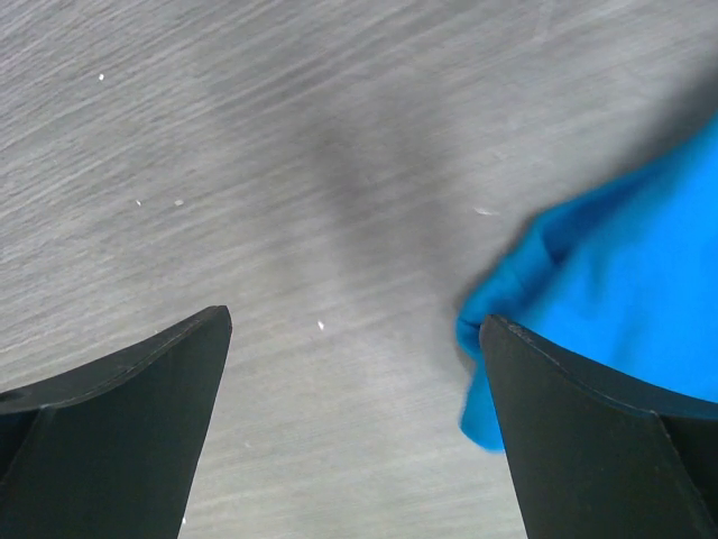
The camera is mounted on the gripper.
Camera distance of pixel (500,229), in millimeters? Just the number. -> 191
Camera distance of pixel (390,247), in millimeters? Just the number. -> 201
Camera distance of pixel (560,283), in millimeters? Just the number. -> 182
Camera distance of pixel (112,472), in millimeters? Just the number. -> 81
